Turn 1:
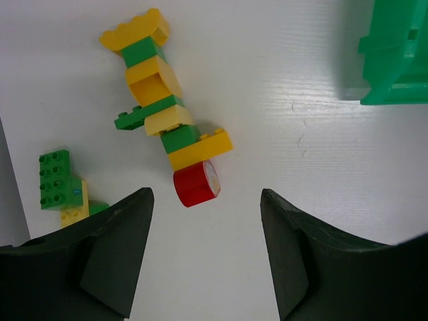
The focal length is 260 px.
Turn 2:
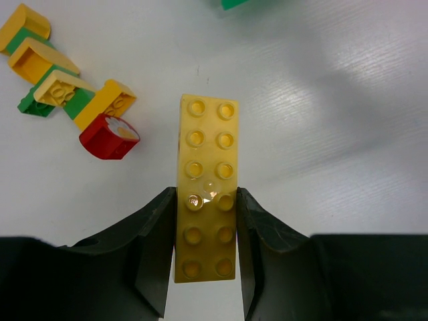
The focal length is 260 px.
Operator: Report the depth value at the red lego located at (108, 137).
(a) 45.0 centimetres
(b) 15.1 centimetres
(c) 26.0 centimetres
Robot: (c) 26.0 centimetres
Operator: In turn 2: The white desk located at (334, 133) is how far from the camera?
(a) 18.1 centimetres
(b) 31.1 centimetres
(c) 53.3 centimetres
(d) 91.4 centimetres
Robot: (b) 31.1 centimetres
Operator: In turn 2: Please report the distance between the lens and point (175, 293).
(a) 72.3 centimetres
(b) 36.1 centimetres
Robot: (b) 36.1 centimetres
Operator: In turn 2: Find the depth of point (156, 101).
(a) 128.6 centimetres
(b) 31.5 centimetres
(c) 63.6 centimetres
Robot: (b) 31.5 centimetres
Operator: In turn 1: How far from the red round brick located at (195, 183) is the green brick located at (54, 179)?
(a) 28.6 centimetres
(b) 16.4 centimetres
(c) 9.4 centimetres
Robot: (b) 16.4 centimetres
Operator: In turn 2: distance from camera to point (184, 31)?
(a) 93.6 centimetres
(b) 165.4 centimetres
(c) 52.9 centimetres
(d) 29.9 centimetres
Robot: (d) 29.9 centimetres
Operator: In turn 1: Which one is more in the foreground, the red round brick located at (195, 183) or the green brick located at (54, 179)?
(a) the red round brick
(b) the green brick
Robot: (a) the red round brick
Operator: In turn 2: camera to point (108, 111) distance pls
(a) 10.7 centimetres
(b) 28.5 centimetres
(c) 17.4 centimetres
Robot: (b) 28.5 centimetres
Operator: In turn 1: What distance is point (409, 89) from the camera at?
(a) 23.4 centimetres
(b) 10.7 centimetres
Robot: (a) 23.4 centimetres
